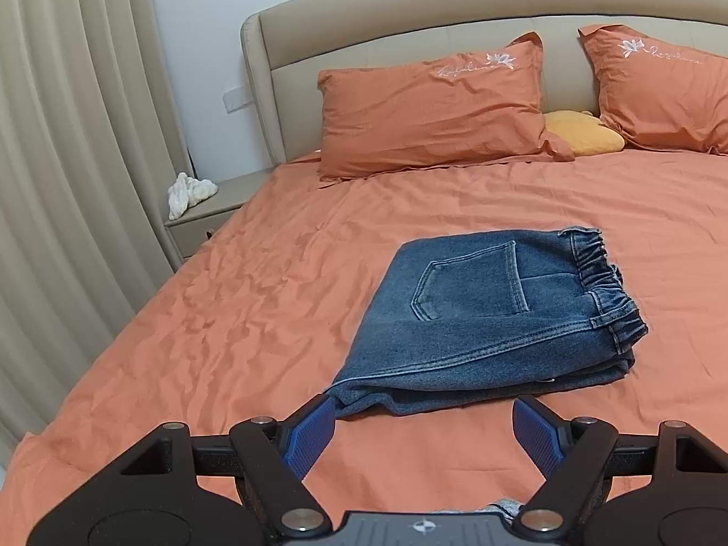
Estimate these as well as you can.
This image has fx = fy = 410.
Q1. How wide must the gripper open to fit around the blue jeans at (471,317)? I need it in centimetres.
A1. 29.4 centimetres

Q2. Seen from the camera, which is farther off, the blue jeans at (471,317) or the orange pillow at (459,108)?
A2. the orange pillow

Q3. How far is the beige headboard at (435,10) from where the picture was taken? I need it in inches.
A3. 40.1 inches

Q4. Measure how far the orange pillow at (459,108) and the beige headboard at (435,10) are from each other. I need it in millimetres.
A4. 422 millimetres

